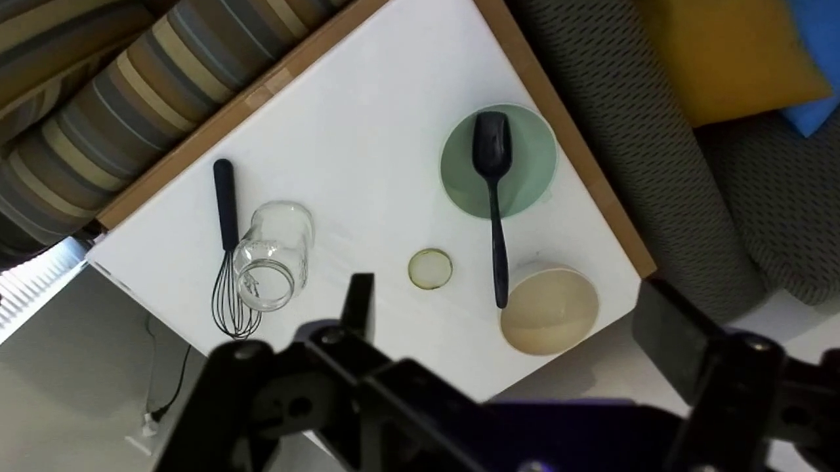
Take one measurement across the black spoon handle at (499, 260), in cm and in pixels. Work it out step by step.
Physical size ≈ 15.6 cm
Opposite edges: (495, 184), (503, 307)
Size in pixels = √((503 − 495)² + (307 − 184)²) = 123 px
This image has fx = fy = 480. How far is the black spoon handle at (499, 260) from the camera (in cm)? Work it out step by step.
Distance from the camera = focal length × physical size ÷ size in pixels = 480 × 15.6 ÷ 123 = 60.9 cm
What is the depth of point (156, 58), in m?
0.617
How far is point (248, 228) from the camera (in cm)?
66.6
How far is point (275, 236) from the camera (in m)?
0.558
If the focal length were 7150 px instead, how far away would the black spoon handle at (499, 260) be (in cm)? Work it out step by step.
Distance from the camera = focal length × physical size ÷ size in pixels = 7150 × 15.6 ÷ 123 = 906.8 cm
